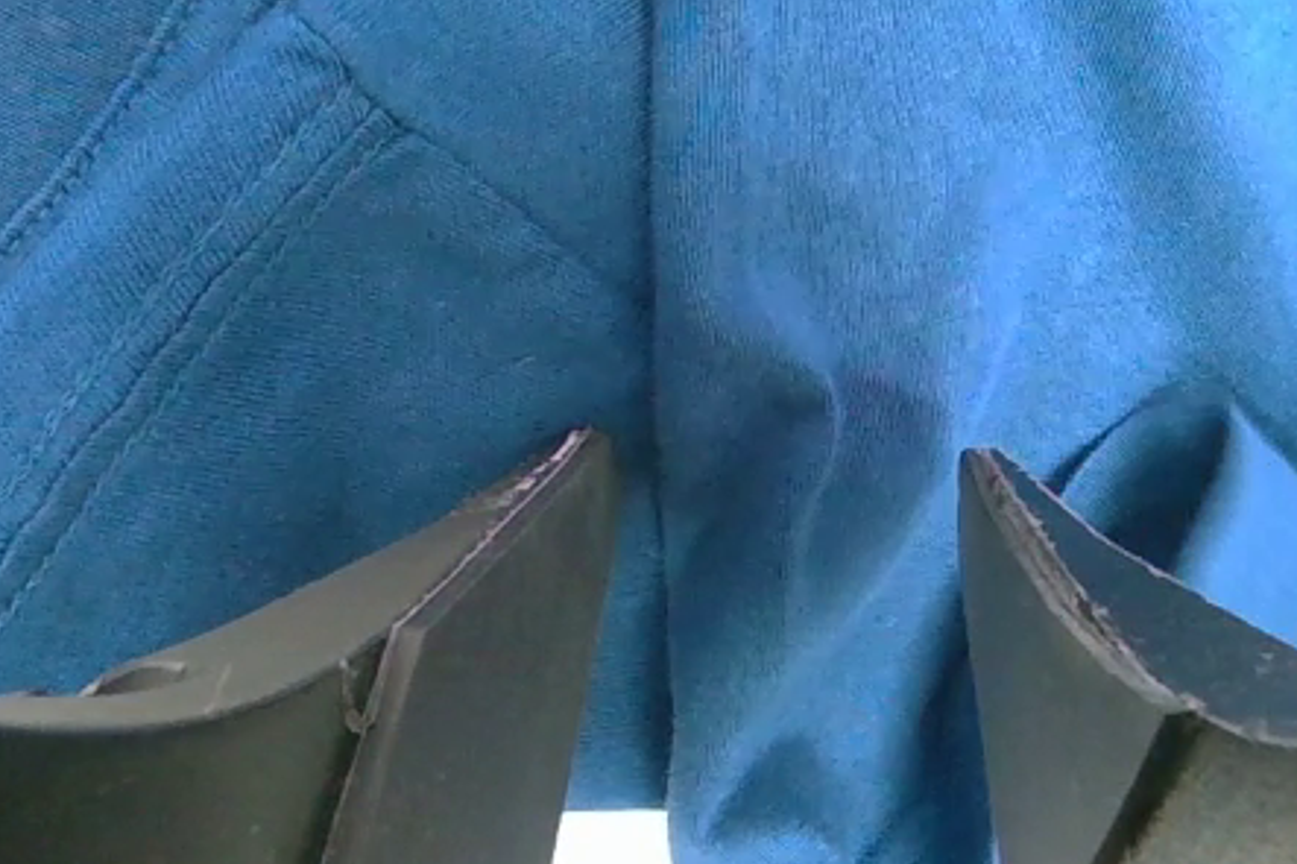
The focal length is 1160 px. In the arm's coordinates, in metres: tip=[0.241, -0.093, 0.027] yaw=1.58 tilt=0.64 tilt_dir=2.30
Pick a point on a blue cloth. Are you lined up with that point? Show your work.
Blue cloth: at (1166, 60)
Spot straight below the gripper: (777, 464)
Error right in the picture ≈ 0.057 m
Error up in the picture ≈ 0.046 m
Picture right, in the arm's axes = (cos(yaw), sin(yaw)) = (cos(1.58), sin(1.58)) = (-0.009, 1.000)
Picture up, in the arm's axes = (-sin(yaw), cos(yaw)) = (-1.000, -0.009)
Move = error right × picture right + error up × picture up = 0.057 × (-0.009, 1.000) + 0.046 × (-1.000, -0.009) = (-0.047, 0.057) m
Target = tip + move = (0.241, -0.093) + (-0.047, 0.057) = (0.194, -0.036) m
Length of the move = √((-0.047)² + 0.057²) = 0.074 m
Lined up (within 0.02 m)? 0.074 ≥ 0.02, so no
